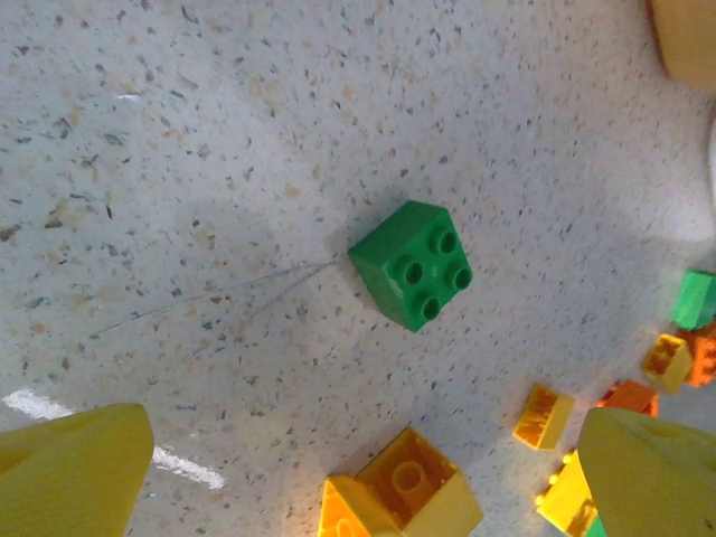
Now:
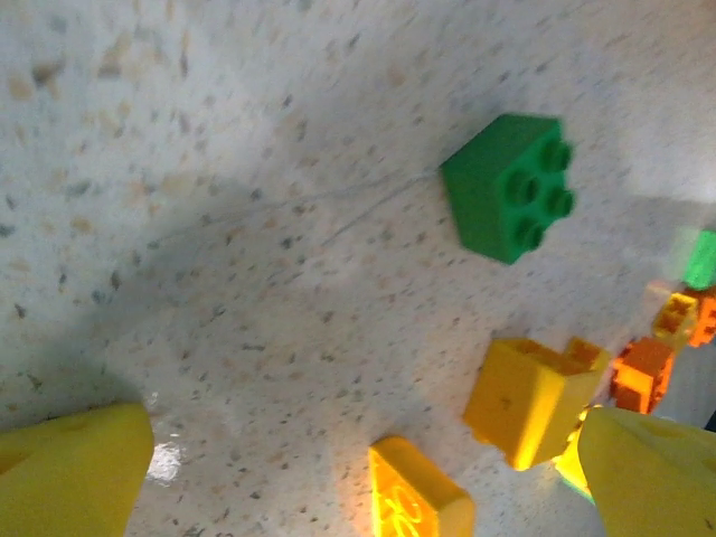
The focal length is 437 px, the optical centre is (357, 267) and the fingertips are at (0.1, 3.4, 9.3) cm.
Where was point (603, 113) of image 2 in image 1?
[524, 185]
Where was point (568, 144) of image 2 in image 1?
[454, 229]
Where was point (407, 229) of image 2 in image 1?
[323, 304]
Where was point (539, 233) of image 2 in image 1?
[436, 305]
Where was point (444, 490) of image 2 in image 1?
[378, 522]
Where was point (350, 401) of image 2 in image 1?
[285, 449]
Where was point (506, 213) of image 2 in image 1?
[399, 290]
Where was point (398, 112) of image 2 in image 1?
[299, 216]
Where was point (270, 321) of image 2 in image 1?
[199, 386]
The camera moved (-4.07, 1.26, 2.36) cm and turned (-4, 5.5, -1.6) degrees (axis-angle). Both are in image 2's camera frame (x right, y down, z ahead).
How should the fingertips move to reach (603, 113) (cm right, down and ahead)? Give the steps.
In image 1: (524, 185)
Lens distortion: small
Without the rotation = (524, 185) rotated by (4, -5.5, 1.6) degrees = (482, 160)
Disparity in x = 482 - 603 = -121 px
Pixels from centre = 482 - 357 = 125 px
Depth = (focal length * move right - pixels from centre * move ahead) / disparity = (437 * (-4.07) - 125 * 2.36) / (-121) = (-1778.59 - 295) / (-121) = -2073.59 / (-121) = 17.1 cm
Right of the camera: about 9.7 cm
Down from the camera: about -6.2 cm
Offset = (right, down, depth) - fingertips = (9.7, -6.2, 17.1) - (0.1, 3.4, 9.3) = (9.6, -9.6, 7.8) cm
Between the fingers? no
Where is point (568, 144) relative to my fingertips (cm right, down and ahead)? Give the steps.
In image 1: (454, 229)
Lens distortion: small
Without the rotation = (454, 229) rotated by (4, -5.5, 1.6) degrees = (413, 201)
Disparity in x = 413 - 568 = -155 px
Pixels from centre = 413 - 357 = 56 px
Depth = (focal length * move right - pixels from centre * move ahead) / disparity = (437 * (-4.07) - 56 * 2.36) / (-155) = (-1778.59 - 132.16) / (-155) = -1910.75 / (-155) = 12.3 cm
Right of the camera = (x - centre x) * depth / focal length = (568 - 357) * 12.3 / 437 = 5.9 cm
Down from the camera = (y - centre y) * depth / focal length = (144 - 267) * 12.3 / 437 = -3.5 cm
Offset = (right, down, depth) - fingertips = (5.9, -3.5, 12.3) - (0.1, 3.4, 9.3) = (5.8, -6.9, 3.0) cm
Between the fingers? no
